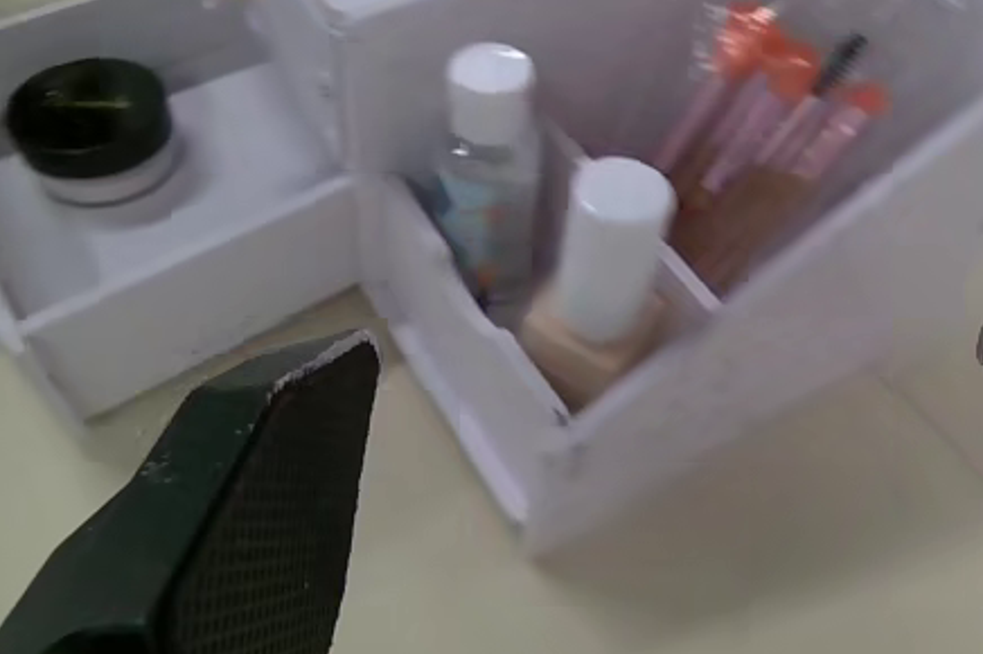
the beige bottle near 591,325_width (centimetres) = 3.0
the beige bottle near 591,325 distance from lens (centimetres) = 23.0
